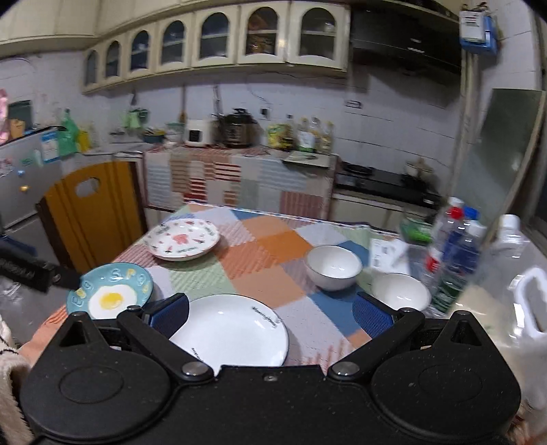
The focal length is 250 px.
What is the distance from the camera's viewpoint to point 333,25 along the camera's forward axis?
1087 millimetres

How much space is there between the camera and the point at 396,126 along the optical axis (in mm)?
1478

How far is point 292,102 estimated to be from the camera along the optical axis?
1.578 metres

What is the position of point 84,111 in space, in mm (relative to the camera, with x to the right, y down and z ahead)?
(-1744, -1187, 1686)

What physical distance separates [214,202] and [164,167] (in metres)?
0.441

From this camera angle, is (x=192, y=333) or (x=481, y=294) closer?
(x=481, y=294)

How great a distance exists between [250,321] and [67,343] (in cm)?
36.8

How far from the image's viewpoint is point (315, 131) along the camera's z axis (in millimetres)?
1619

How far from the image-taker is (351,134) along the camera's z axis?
1.592 metres

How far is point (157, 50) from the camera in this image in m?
1.313

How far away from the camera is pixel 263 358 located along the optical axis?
1.156ft

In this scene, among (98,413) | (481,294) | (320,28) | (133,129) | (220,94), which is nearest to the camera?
(98,413)

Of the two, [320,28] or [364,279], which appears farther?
[320,28]

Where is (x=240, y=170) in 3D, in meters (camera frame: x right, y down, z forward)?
(-0.183, -0.406, 1.494)

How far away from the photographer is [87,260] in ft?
2.071

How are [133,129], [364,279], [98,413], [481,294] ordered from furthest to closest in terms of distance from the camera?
[133,129] > [364,279] > [481,294] > [98,413]

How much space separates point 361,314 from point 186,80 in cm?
209.5

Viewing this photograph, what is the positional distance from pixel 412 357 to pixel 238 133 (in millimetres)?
1716

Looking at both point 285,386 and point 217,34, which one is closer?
point 285,386

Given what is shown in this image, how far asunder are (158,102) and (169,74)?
347 mm

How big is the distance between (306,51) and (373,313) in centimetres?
159.6

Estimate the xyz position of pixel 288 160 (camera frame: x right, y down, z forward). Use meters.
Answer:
(0.097, -0.440, 1.391)

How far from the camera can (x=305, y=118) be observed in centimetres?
161.2
